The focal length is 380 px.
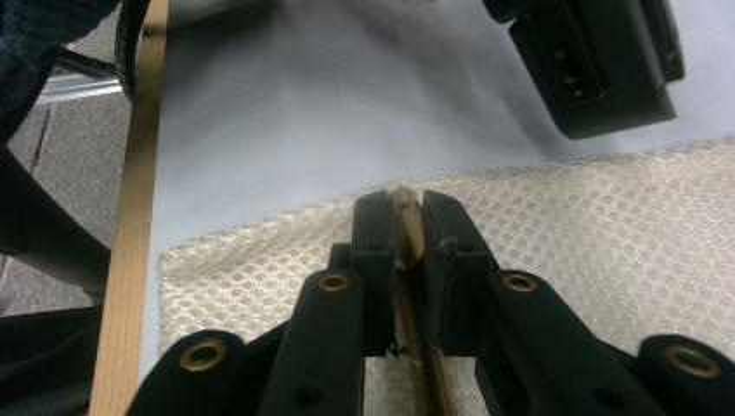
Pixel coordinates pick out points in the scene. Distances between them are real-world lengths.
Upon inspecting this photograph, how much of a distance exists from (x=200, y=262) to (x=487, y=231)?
7.5 centimetres

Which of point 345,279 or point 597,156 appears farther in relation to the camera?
point 597,156

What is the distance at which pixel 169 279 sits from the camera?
102 mm

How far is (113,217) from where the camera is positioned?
0.825 meters

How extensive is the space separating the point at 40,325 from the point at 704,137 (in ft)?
1.269

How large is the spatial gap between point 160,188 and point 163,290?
49 mm

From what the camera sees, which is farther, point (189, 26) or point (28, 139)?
point (28, 139)

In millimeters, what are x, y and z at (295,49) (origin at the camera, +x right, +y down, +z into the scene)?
(-30, -68, 161)

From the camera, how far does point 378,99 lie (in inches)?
5.69

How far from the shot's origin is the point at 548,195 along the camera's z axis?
10.8cm

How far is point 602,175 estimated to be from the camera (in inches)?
4.60

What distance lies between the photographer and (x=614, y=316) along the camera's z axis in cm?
8.7

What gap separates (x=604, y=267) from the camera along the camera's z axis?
0.092 m

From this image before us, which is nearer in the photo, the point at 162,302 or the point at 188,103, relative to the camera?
the point at 162,302

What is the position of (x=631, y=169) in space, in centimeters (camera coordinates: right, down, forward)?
(8.3, -1.2, 11.7)

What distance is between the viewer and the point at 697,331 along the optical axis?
8.5cm

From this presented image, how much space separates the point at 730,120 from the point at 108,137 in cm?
112.7
